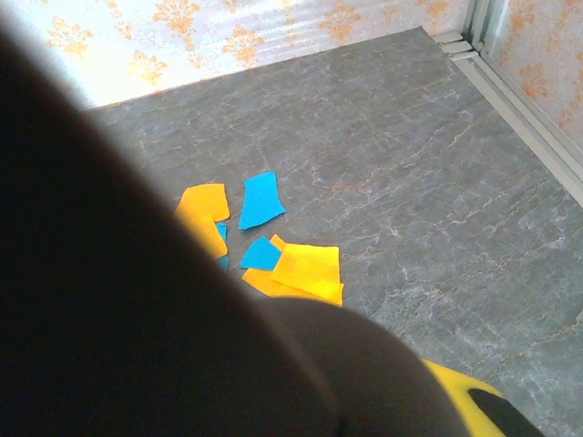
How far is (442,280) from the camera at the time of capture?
299 millimetres

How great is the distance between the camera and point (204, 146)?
44.5 cm

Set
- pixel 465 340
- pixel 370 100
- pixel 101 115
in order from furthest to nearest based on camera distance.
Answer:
1. pixel 101 115
2. pixel 370 100
3. pixel 465 340

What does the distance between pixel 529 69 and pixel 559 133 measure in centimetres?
12.2

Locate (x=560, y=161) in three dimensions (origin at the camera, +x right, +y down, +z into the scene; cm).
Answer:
(27.7, -5.6, 36.8)

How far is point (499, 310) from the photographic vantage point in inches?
10.95

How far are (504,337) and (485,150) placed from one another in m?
0.198

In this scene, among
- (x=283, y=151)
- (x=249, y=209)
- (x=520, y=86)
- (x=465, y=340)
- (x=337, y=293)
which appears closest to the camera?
(x=465, y=340)

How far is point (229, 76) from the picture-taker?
0.528 metres

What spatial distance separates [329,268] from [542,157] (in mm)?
255

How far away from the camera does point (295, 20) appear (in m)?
0.492

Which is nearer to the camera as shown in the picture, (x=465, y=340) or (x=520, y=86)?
(x=465, y=340)

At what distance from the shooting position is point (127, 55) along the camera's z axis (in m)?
0.489

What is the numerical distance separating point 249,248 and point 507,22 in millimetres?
474

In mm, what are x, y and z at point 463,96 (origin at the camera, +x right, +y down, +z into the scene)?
(204, -145, 428)

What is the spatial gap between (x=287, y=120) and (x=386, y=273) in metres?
0.237

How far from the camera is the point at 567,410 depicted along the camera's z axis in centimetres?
23.5

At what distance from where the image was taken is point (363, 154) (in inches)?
15.60

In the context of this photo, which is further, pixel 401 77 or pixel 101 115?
pixel 101 115

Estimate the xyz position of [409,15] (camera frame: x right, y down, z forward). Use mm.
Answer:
(167, -291, 514)

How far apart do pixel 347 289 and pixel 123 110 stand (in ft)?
1.392

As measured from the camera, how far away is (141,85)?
524 millimetres
